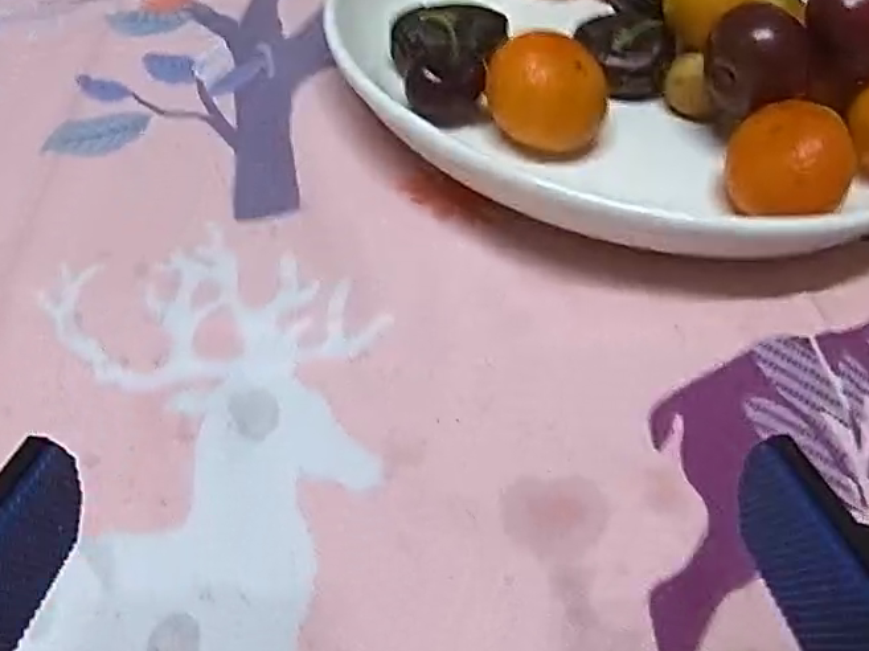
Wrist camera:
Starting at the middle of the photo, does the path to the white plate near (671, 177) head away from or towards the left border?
away from
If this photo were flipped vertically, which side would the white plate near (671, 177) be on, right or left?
right
